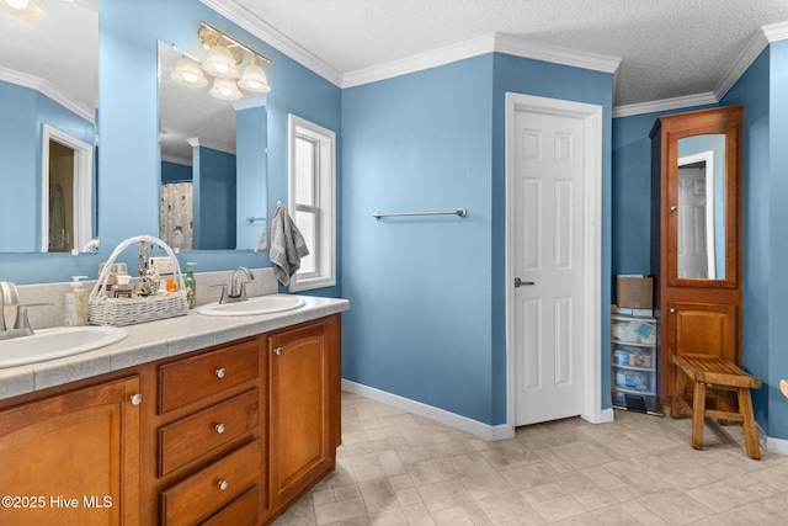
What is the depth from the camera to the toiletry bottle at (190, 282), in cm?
173.4
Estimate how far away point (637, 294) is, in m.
3.002
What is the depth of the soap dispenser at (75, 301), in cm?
132.0
